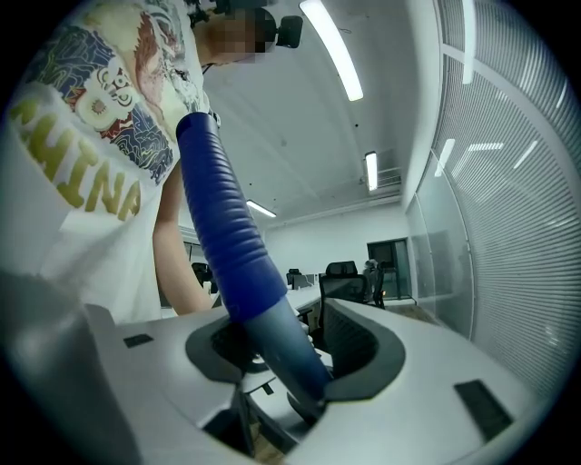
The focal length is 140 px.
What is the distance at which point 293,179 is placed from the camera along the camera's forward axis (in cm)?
397.6

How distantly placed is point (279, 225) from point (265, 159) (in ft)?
9.78

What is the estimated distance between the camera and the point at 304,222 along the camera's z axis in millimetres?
5290

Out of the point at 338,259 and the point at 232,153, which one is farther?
the point at 338,259

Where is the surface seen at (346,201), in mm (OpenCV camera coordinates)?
(1814, -1027, 4479)

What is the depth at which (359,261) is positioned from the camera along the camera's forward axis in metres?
4.08

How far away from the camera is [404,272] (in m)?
3.51

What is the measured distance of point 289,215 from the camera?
5568 mm

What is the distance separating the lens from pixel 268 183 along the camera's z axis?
4114mm

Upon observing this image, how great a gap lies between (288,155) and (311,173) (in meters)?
0.94

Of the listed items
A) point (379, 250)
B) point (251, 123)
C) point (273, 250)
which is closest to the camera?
point (251, 123)

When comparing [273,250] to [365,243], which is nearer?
[365,243]

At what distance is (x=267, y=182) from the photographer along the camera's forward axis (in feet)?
13.34

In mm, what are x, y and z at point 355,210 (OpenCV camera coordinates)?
(2112, -709, 4415)

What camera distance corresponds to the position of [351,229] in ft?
14.35

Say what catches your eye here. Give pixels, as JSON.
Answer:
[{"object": "ribbed blue grip", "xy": [222, 219]}]

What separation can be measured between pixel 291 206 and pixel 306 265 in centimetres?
243.5

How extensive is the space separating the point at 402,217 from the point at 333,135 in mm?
3198
